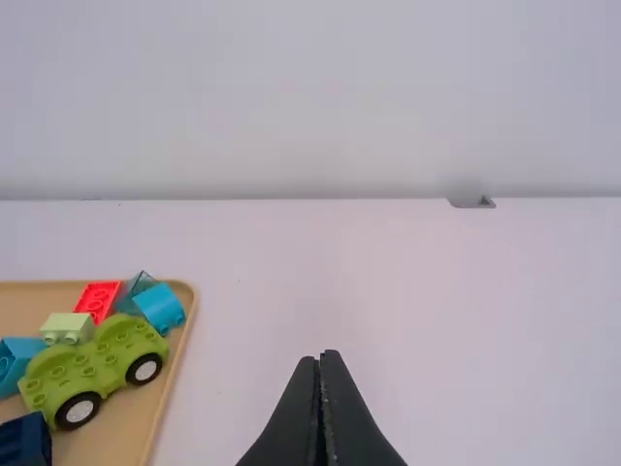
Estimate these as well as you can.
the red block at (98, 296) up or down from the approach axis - down
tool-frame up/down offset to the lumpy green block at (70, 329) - 0.127 metres down
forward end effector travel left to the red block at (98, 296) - 0.225 metres
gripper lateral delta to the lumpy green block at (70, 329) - 0.200 metres left
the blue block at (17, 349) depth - 0.285 metres
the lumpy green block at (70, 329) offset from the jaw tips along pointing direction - 0.167 metres
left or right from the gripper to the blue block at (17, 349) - left
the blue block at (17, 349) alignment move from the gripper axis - 0.229 metres left, 0.130 metres down
